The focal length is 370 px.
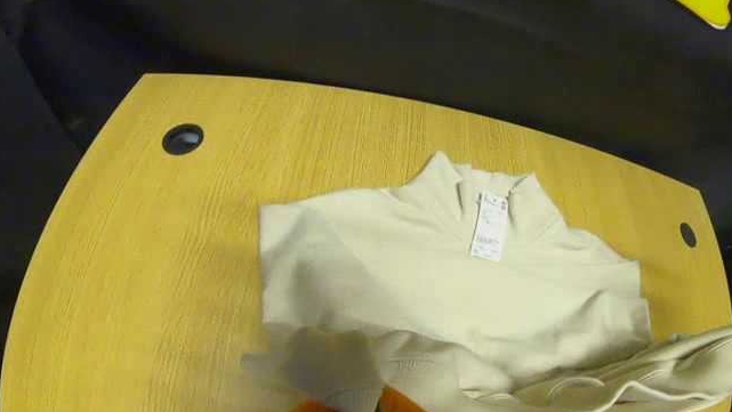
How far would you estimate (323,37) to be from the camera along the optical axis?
44.6 cm

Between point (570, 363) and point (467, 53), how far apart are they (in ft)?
1.51

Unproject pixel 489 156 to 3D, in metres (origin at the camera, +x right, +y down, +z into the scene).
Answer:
(0.171, -0.080, 0.484)

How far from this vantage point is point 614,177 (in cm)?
52.4

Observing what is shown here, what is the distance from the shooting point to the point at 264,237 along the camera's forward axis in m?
0.35

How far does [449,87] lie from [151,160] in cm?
42.0

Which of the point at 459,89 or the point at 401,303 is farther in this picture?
the point at 459,89

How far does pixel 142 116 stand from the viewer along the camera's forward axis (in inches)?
16.76

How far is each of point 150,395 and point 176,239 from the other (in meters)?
0.18

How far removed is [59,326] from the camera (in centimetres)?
25.8

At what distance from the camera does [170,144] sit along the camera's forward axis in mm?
405

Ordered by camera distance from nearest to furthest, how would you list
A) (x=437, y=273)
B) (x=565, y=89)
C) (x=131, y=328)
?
(x=131, y=328) → (x=437, y=273) → (x=565, y=89)

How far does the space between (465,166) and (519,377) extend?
0.951 ft

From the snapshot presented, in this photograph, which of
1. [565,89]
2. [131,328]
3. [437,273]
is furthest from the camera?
[565,89]

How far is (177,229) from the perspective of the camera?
0.35 metres

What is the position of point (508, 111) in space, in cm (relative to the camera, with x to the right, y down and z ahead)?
(22.4, -17.4, 53.0)

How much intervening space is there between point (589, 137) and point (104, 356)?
2.522 ft

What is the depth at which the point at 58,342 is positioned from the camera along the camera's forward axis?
0.25 metres

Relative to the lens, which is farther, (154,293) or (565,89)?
(565,89)

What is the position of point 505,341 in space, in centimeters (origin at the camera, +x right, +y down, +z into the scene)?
(14.7, 15.7, 33.6)

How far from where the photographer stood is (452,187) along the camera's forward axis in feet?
1.40

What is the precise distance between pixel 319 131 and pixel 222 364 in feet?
1.08

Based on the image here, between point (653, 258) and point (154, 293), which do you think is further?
point (653, 258)
